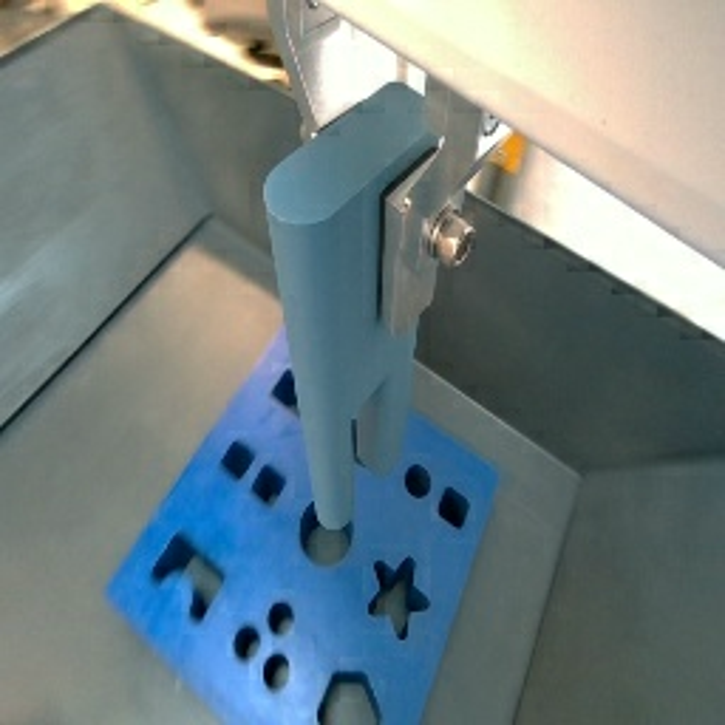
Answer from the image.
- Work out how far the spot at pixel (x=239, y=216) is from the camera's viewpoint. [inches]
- 21.5 inches
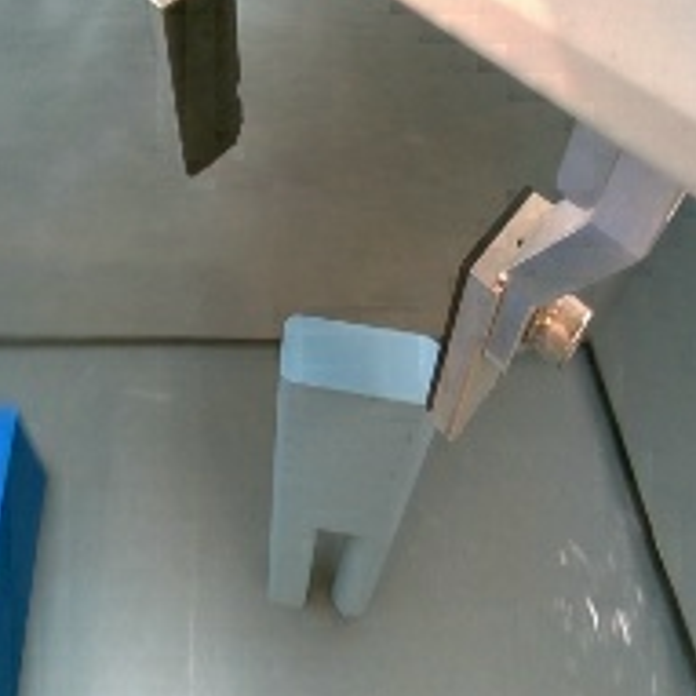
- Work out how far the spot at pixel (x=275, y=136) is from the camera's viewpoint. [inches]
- 13.1 inches
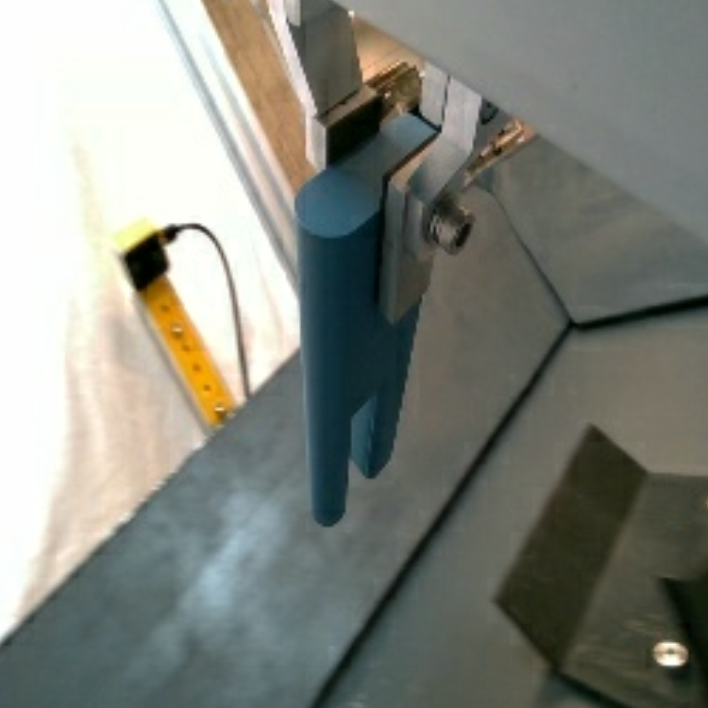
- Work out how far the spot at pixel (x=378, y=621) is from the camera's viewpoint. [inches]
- 13.7 inches
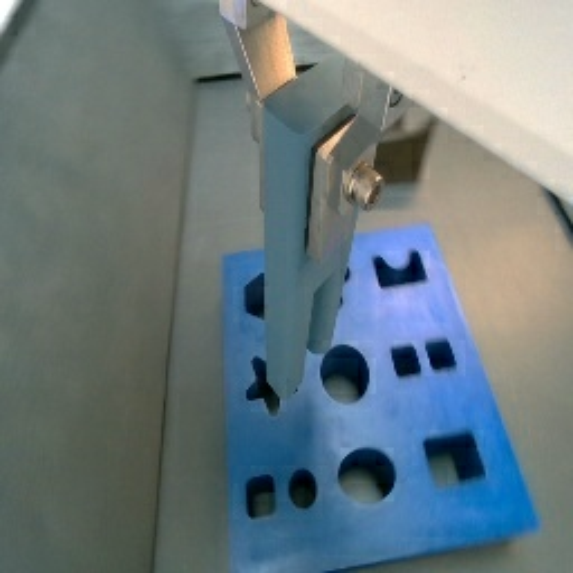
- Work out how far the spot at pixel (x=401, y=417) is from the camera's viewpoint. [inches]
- 11.5 inches
